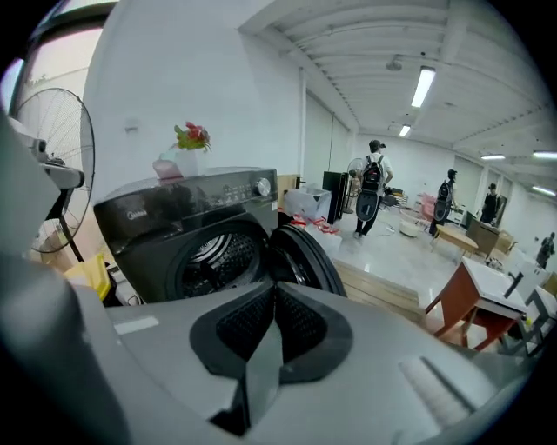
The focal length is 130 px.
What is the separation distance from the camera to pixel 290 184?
1.833 metres

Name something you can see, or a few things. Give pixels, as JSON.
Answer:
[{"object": "perforated metal drum", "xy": [209, 262]}]

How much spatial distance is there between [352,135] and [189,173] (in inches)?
218.76

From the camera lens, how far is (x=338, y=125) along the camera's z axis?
317.6 centimetres

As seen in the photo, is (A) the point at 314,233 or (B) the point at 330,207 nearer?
(A) the point at 314,233

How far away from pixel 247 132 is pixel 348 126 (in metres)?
4.383

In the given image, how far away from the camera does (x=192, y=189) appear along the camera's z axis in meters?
0.294

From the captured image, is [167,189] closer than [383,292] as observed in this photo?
Yes

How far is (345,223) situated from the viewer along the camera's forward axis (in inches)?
99.84

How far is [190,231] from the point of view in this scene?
1.027 ft

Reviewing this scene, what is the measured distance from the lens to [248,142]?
1.192 meters

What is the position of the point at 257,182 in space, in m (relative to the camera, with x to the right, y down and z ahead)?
(-0.073, -0.129, 0.452)

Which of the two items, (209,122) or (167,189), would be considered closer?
(167,189)

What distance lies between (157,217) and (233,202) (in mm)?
217

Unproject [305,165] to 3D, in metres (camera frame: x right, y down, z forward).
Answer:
(0.500, -0.976, 2.291)

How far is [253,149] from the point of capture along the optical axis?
127.1 centimetres

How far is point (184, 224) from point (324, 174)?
8.457 ft

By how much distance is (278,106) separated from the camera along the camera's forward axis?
1.324m
